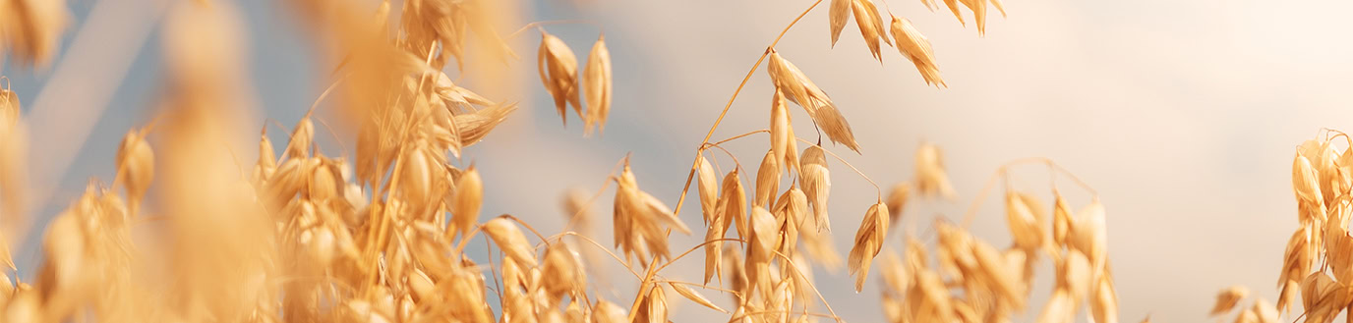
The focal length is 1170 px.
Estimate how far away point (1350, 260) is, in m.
0.233
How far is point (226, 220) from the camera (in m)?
0.091
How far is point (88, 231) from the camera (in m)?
0.168
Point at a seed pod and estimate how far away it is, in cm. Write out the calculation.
Location: (810, 100)
Edge pixels: (770, 51), (858, 151)
Size in the image = √((858 − 770)² + (151 − 51)²) = 133 px
True size ≈ 2.4 cm
Distance = focal length × true size ÷ size in the image = 1170 × 2.4 ÷ 133 = 21.1 cm
